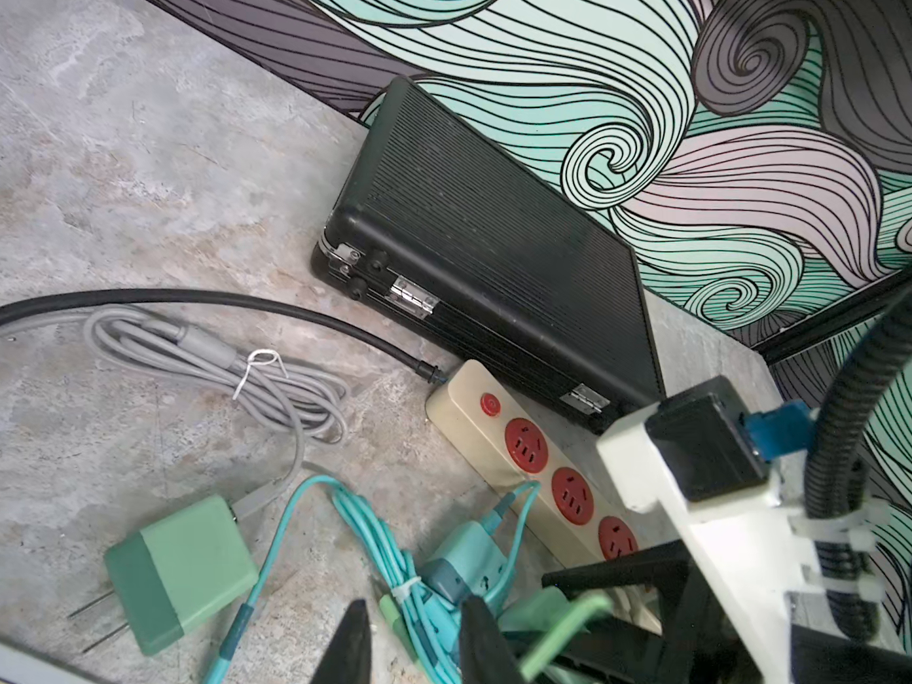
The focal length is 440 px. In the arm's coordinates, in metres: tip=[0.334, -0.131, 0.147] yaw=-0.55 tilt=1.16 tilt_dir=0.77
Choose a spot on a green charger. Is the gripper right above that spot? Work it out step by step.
Green charger: pixel (182, 566)
Going straight down, the gripper lands at: (261, 655)
Error right in the picture: about -0.042 m
Error up in the picture: about 0.026 m
Picture right, in the arm's axes = (cos(yaw), sin(yaw)) = (cos(-0.55), sin(-0.55)) = (0.853, -0.523)
Picture up, in the arm's axes = (-sin(yaw), cos(yaw)) = (0.523, 0.853)
Move = error right * picture right + error up * picture up = -0.042 * (0.853, -0.523) + 0.026 * (0.523, 0.853) = (-0.022, 0.044) m
New position = tip + move = (0.334, -0.131) + (-0.022, 0.044) = (0.312, -0.087) m
Distance to move = sqrt((-0.022)^2 + 0.044^2) = 0.049 m
Lined up (within 0.02 m)? 0.049 >= 0.02, so no
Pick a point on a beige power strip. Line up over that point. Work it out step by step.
Beige power strip: pixel (583, 530)
Going straight down, the gripper lands at: (261, 655)
Error right in the picture: about 0.188 m
Error up in the picture: about 0.068 m
Picture right, in the arm's axes = (cos(yaw), sin(yaw)) = (cos(-0.55), sin(-0.55)) = (0.853, -0.523)
Picture up, in the arm's axes = (-sin(yaw), cos(yaw)) = (0.523, 0.853)
Move = error right * picture right + error up * picture up = 0.188 * (0.853, -0.523) + 0.068 * (0.523, 0.853) = (0.196, -0.040) m
New position = tip + move = (0.334, -0.131) + (0.196, -0.040) = (0.530, -0.171) m
Distance to move = sqrt(0.196^2 + (-0.040)^2) = 0.200 m
Already lined up (within 0.02 m)? 0.200 >= 0.02, so no
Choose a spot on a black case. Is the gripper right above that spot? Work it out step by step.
Black case: pixel (452, 241)
Going straight down, the gripper lands at: (261, 655)
Error right in the picture: about 0.071 m
Error up in the picture: about 0.227 m
Picture right, in the arm's axes = (cos(yaw), sin(yaw)) = (cos(-0.55), sin(-0.55)) = (0.853, -0.523)
Picture up, in the arm's axes = (-sin(yaw), cos(yaw)) = (0.523, 0.853)
Move = error right * picture right + error up * picture up = 0.071 * (0.853, -0.523) + 0.227 * (0.523, 0.853) = (0.179, 0.156) m
New position = tip + move = (0.334, -0.131) + (0.179, 0.156) = (0.513, 0.025) m
Distance to move = sqrt(0.179^2 + 0.156^2) = 0.237 m
Lined up (within 0.02 m)? 0.237 >= 0.02, so no
